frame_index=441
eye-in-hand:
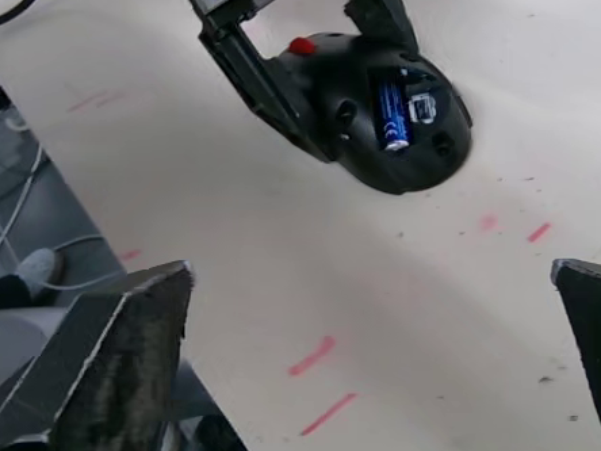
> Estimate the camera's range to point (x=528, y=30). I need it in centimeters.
25.9 cm.
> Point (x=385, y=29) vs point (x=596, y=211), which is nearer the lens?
Point (x=596, y=211).
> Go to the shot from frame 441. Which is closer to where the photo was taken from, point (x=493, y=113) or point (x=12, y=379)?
Point (x=12, y=379).
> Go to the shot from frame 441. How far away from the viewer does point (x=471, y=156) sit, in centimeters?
22.6 cm.
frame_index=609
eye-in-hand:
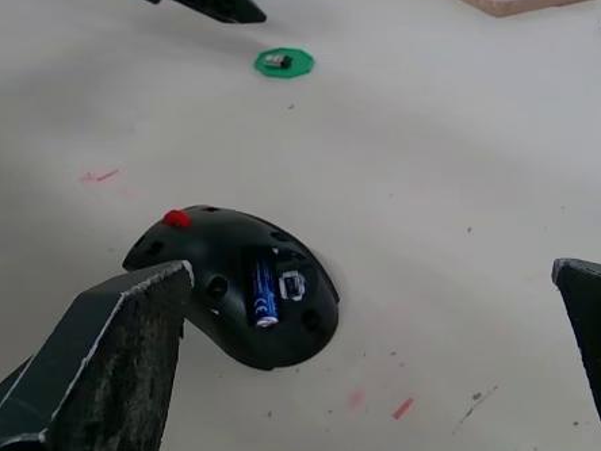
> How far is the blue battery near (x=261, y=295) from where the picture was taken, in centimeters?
22.0 cm.
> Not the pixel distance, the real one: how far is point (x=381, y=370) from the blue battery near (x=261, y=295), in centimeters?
5.9 cm.
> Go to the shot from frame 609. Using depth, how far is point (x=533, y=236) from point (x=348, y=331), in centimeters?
11.7 cm.
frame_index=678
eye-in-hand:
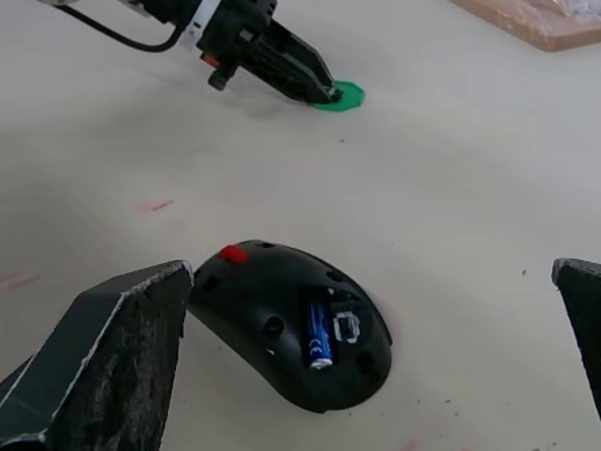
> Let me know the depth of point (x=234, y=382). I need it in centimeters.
23.1 cm.
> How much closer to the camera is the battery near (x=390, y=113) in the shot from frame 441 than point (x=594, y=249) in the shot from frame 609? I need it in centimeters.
4.7 cm.
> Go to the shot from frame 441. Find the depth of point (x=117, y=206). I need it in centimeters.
25.2 cm.
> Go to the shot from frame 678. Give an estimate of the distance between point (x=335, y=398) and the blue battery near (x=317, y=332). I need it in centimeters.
2.8 cm.
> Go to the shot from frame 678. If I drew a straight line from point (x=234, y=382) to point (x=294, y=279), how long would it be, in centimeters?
5.2 cm.
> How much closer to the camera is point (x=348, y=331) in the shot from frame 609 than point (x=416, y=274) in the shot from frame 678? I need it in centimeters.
4.0 cm.
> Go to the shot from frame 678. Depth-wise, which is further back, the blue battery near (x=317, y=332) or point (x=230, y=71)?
Point (x=230, y=71).
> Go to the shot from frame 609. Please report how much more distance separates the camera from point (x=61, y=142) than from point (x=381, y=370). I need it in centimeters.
13.2 cm.
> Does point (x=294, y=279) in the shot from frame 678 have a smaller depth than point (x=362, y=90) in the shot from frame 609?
Yes.
